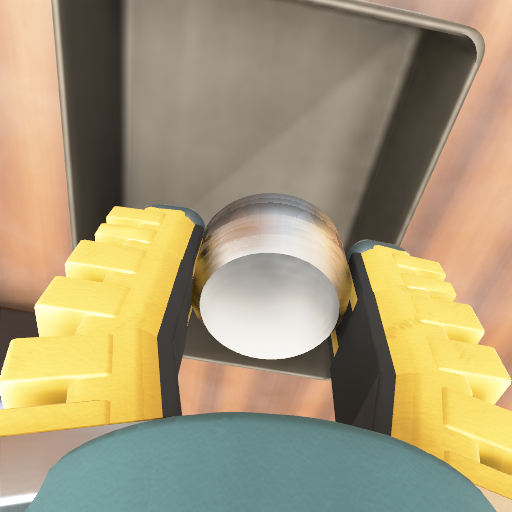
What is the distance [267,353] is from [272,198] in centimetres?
4.3

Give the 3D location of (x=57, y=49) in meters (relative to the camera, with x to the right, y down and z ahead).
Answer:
(-0.062, -0.064, 0.130)

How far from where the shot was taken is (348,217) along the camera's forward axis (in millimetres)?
222

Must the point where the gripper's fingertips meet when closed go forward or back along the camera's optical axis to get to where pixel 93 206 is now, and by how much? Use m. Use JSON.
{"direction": "forward", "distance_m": 0.063}

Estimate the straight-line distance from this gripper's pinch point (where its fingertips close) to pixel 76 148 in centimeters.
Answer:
9.2

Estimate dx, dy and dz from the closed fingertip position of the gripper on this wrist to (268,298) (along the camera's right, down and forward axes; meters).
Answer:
(0.000, 0.001, -0.012)

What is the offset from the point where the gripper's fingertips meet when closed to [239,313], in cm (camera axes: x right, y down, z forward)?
(-0.8, 0.5, -0.9)

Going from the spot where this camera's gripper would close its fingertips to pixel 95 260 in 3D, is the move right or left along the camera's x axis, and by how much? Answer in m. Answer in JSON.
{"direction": "left", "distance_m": 0.037}

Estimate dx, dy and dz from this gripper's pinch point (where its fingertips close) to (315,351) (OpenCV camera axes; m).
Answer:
(0.028, 0.041, 0.105)

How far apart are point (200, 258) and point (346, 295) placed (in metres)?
0.039

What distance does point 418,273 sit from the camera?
0.109 m

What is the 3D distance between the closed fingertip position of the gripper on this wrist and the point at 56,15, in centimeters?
10.3

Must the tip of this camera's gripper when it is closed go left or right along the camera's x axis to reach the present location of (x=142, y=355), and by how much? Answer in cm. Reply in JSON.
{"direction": "left", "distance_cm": 2.3}

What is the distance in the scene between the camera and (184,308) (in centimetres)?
9.2

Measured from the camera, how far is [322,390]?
30.6cm

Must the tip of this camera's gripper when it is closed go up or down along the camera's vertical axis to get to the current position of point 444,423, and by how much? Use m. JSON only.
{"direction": "down", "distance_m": 0.018}

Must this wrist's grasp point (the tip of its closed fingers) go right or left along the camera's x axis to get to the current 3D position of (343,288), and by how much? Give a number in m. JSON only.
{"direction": "right", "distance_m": 0.019}

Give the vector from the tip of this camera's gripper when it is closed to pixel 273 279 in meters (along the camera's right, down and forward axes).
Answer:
(0.001, -0.004, -0.016)

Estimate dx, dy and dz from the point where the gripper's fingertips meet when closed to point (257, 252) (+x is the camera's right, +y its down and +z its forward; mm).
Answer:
(-3, -11, -20)

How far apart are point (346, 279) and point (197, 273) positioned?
3.8 cm
